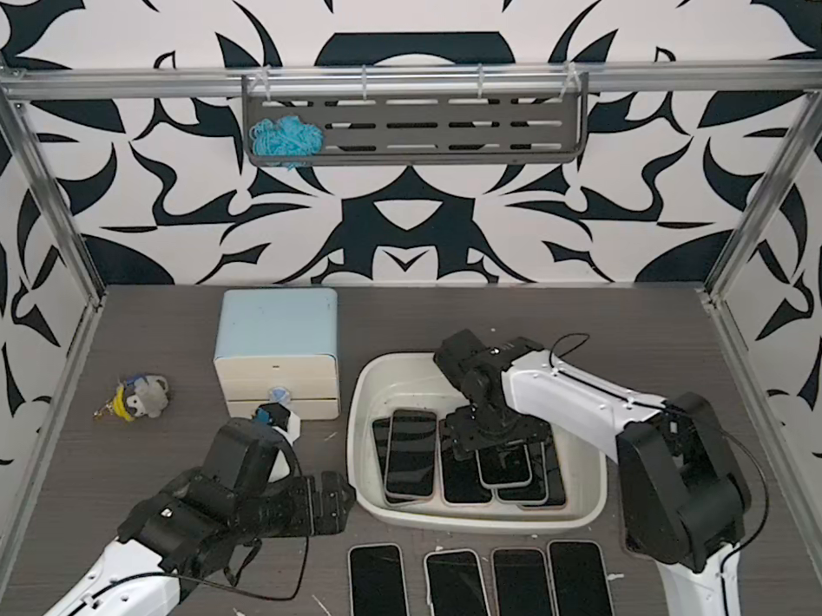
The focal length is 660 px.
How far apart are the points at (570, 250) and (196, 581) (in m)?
0.919
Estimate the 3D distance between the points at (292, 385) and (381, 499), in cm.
21.1
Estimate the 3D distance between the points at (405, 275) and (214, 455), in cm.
71.1
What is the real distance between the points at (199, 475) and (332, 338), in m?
0.374
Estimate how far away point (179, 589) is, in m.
0.543
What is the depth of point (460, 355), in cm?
82.3
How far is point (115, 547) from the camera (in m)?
0.536
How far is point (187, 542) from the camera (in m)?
0.545
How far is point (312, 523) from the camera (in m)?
0.696
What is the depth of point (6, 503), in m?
1.005
